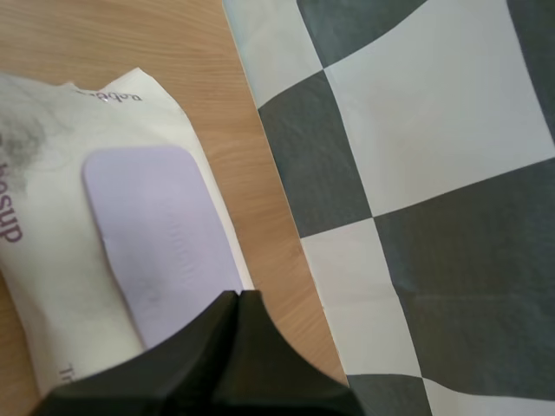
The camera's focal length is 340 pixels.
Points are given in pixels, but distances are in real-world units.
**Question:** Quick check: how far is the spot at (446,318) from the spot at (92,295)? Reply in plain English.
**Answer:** The segment joining the spot at (446,318) and the spot at (92,295) has a length of 25.9 centimeters.

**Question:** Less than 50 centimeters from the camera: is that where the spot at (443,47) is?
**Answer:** yep

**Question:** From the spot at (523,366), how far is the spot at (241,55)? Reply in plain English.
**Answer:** As the crow flies, the spot at (523,366) to the spot at (241,55) is 38.8 centimeters.

